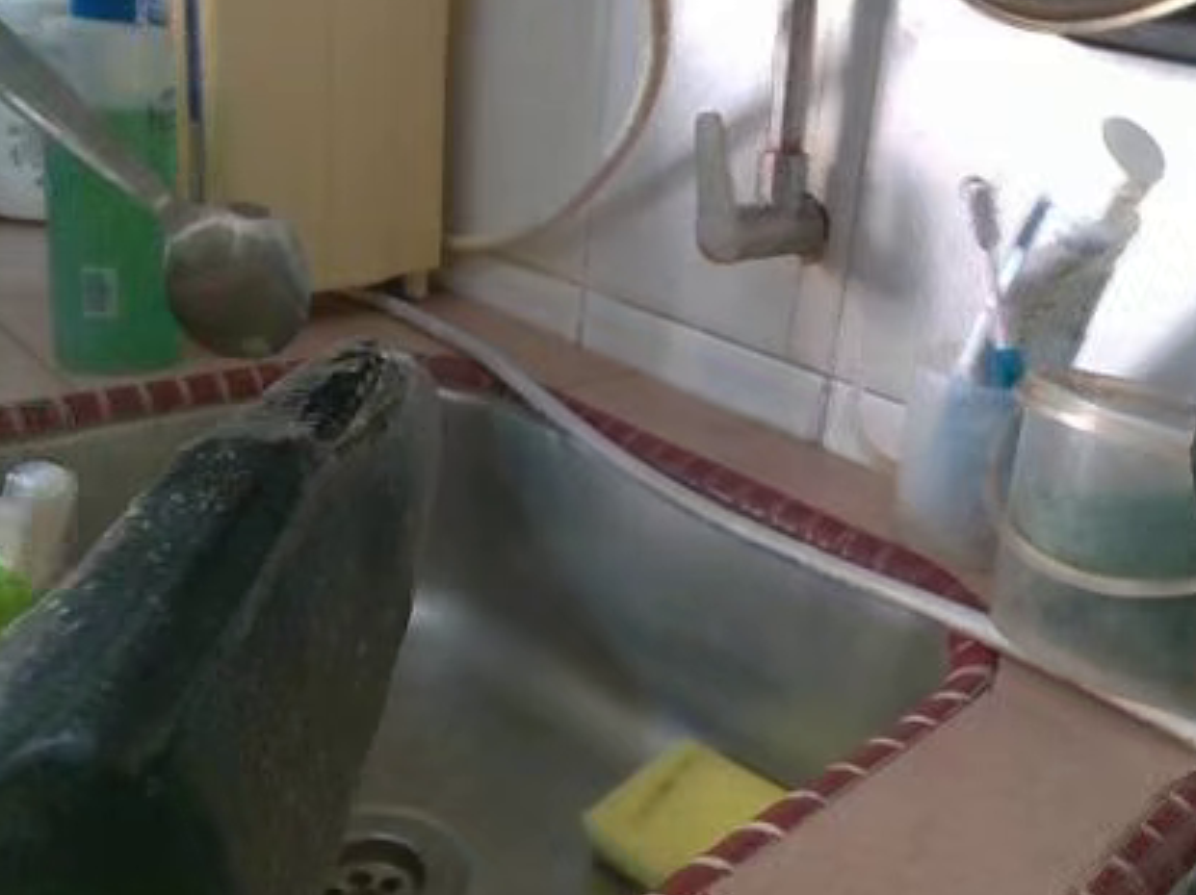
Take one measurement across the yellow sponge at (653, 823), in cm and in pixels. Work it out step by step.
True size ≈ 7.1 cm
Opposite edges: (604, 858), (737, 765)
Size in pixels = √((737 − 604)² + (858 − 765)²) = 162 px
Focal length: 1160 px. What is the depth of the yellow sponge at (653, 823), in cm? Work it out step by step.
Distance from the camera = focal length × true size / size in pixels = 1160 × 7.1 / 162 = 50.8 cm
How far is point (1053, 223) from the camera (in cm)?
41.6
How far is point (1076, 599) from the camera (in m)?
0.381
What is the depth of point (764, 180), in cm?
56.6
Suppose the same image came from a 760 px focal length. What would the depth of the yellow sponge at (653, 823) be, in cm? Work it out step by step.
Distance from the camera = focal length × true size / size in pixels = 760 × 7.1 / 162 = 33.3 cm
